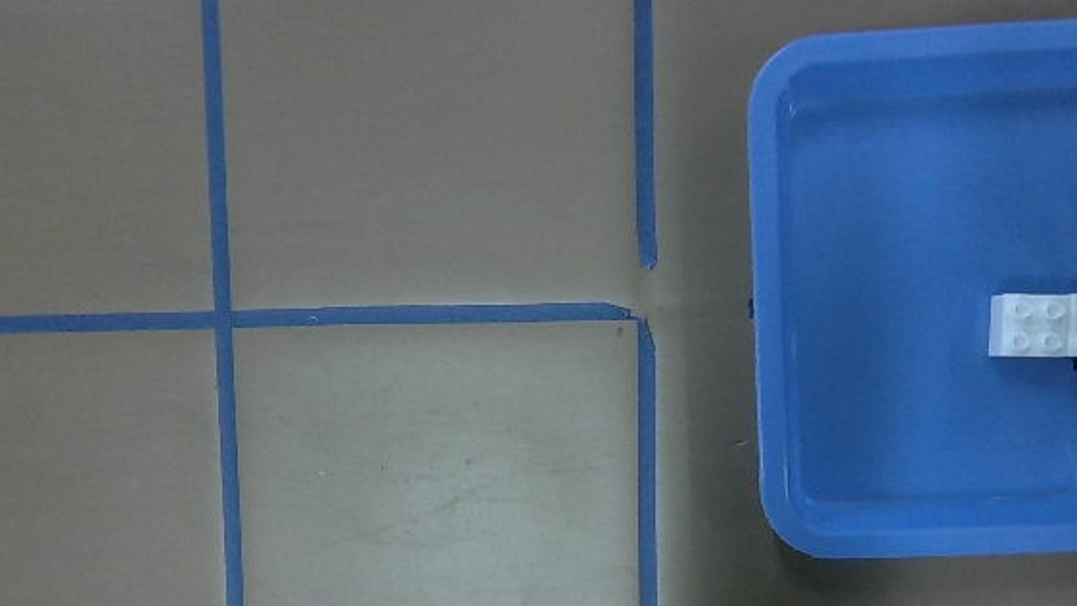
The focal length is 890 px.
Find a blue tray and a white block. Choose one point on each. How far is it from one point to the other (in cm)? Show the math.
Blue tray: at (939, 169), depth ≈ 47.1 cm
White block: at (1028, 323), depth ≈ 45.8 cm
Gap in the image plane ≈ 9.2 cm
Depth gap = 47.1 - 45.8 = 1.3 cm
Distance = sqrt(gap in the image plane^2 + depth gap^2) = sqrt(9.2^2 + 1.3^2) = 9.3 cm
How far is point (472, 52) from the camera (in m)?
0.485
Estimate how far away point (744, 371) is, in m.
0.489
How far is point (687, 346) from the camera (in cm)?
49.0
